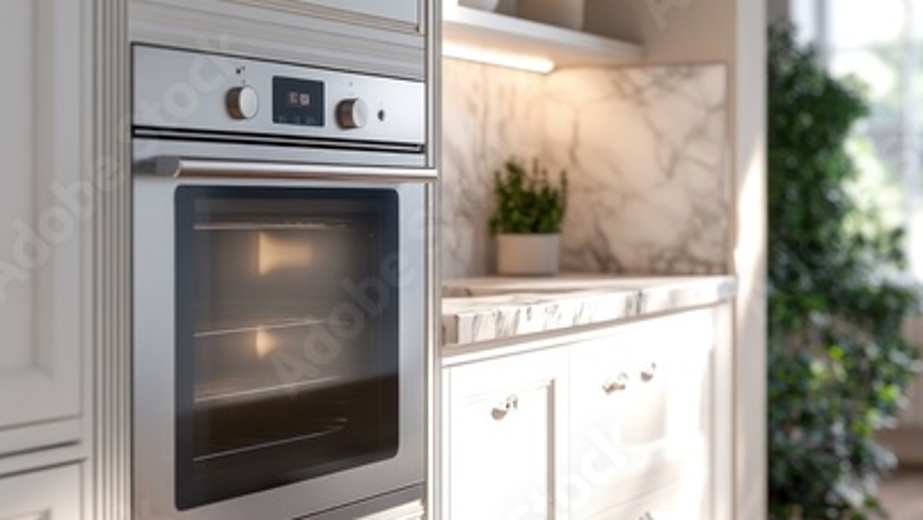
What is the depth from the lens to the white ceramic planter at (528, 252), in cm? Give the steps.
Edge pixels: (496, 254), (559, 254)
Actual span across the view ≈ 15.6 cm
Span in pixels = 559 - 496 = 63 px
Focal length ≈ 1630 px
Depth = focal length * actual span / span in pixels = 1630 * 15.6 / 63 = 403.6 cm
